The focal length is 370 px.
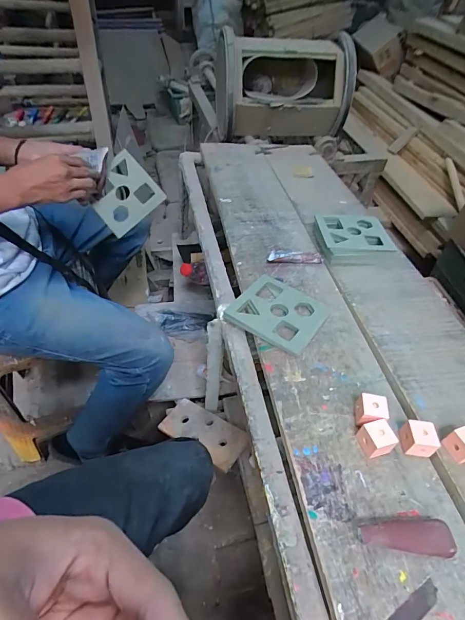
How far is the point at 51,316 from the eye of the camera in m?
0.64

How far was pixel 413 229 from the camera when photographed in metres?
1.66

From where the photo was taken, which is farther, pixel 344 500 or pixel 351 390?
pixel 351 390

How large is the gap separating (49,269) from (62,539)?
25.97 inches

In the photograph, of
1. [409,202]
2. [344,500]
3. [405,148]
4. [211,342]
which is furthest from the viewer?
[405,148]

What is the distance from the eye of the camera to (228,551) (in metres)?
0.91

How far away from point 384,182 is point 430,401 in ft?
4.82

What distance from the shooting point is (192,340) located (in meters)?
0.96

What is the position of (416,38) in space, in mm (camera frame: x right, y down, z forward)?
(1101, -1626, 2186)

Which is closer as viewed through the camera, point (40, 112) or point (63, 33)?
point (63, 33)

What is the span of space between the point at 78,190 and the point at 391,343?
1.902ft

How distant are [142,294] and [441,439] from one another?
1.16 m

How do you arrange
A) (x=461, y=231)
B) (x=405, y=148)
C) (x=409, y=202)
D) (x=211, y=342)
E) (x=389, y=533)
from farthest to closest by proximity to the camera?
(x=405, y=148) → (x=409, y=202) → (x=461, y=231) → (x=211, y=342) → (x=389, y=533)

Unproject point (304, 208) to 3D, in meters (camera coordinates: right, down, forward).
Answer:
(0.178, -0.250, 0.903)

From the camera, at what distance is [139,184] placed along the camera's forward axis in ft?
2.31

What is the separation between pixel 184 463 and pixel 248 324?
0.25 m

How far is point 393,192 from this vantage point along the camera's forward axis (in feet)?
5.55

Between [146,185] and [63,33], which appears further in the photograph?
[63,33]

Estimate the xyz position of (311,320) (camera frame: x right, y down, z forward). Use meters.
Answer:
(0.129, 0.016, 0.596)

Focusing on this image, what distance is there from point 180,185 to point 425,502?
3.190 feet

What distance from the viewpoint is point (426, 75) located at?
86.44 inches

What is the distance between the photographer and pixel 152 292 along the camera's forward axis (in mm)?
1513

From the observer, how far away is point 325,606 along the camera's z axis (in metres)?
0.36
